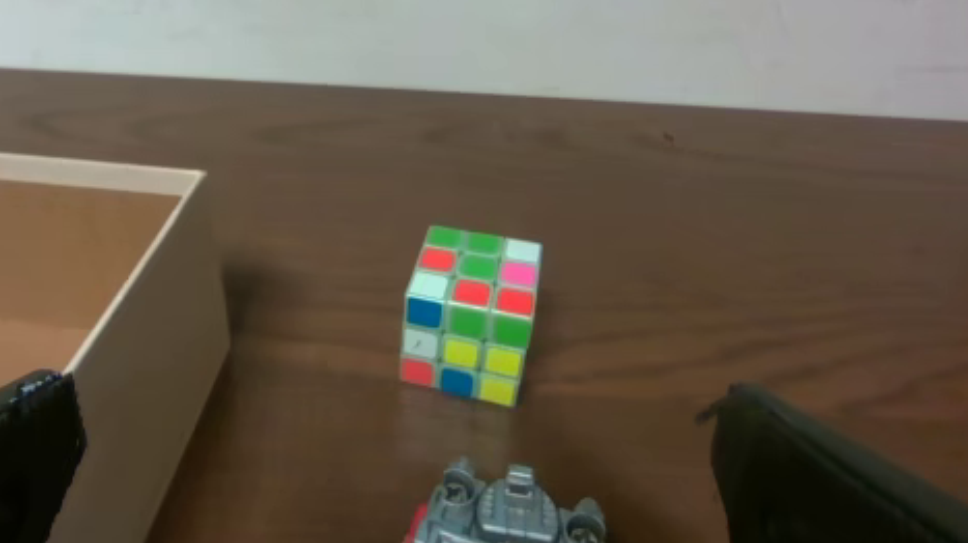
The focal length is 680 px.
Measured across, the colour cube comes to 0.05 metres.
